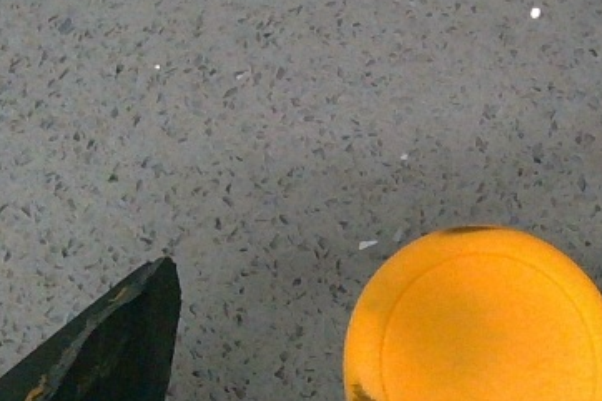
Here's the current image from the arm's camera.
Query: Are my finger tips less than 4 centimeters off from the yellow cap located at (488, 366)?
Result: Yes.
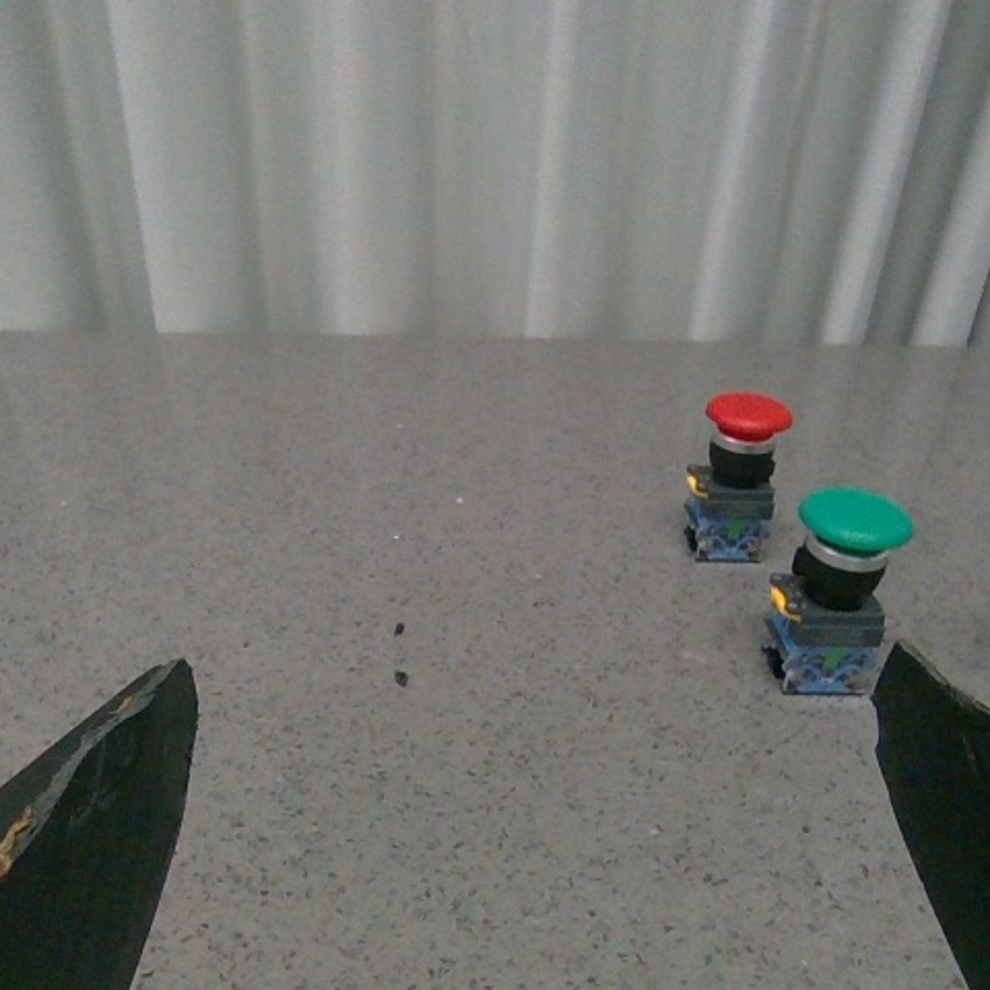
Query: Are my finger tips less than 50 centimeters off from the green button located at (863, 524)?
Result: Yes.
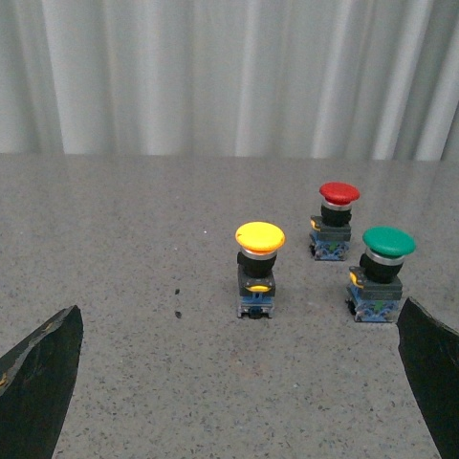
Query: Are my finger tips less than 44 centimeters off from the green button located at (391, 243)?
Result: Yes.
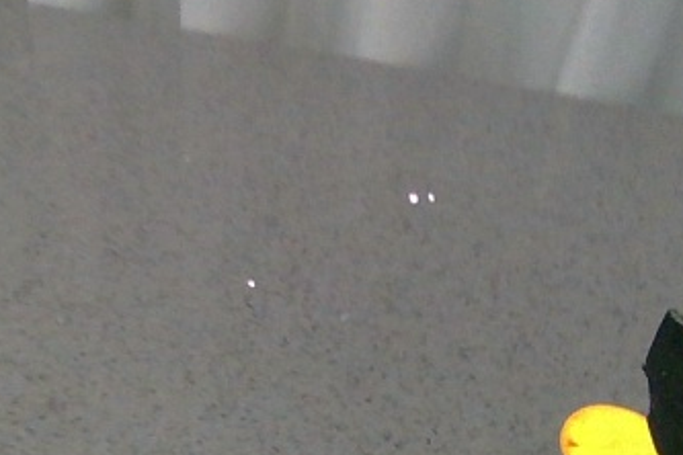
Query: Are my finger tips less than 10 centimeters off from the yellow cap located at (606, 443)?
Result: No.
